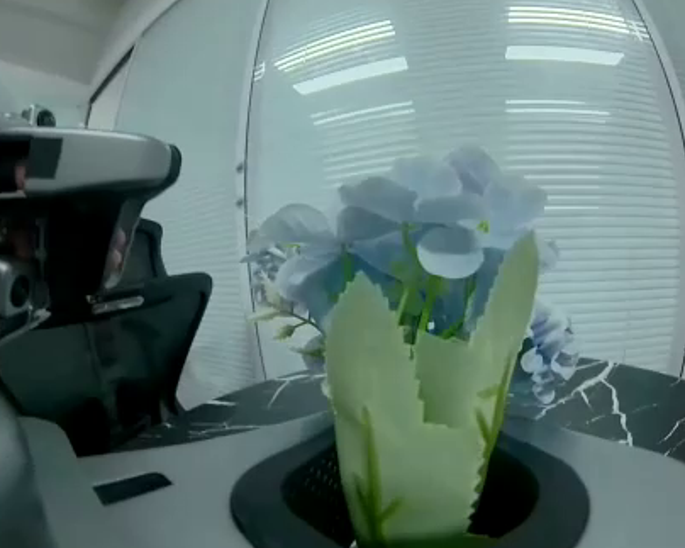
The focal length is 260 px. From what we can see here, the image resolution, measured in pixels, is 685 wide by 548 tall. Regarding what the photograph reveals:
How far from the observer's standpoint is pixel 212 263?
74.1 centimetres

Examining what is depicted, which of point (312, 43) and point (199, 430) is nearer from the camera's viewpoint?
point (199, 430)

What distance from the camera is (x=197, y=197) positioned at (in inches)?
29.93

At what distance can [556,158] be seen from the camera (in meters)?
0.37

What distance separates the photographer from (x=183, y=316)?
1.938ft

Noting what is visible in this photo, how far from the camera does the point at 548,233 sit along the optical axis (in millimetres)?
392

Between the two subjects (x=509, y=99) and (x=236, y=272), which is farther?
(x=236, y=272)

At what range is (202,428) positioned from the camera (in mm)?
298

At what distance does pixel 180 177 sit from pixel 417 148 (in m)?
0.76

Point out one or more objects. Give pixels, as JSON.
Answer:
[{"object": "table", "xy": [680, 419]}, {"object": "flowers", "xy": [434, 223]}]

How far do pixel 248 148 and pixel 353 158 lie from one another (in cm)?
31.6

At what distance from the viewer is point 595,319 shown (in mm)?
353

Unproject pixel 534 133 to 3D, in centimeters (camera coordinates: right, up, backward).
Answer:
(37.3, 29.5, -38.2)

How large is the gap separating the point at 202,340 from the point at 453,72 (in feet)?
3.28

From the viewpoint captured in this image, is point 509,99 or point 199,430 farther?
point 509,99

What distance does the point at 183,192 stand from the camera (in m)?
0.79

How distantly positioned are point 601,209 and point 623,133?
0.19m

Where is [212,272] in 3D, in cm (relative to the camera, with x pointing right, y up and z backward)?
(-37.7, 0.5, -74.2)
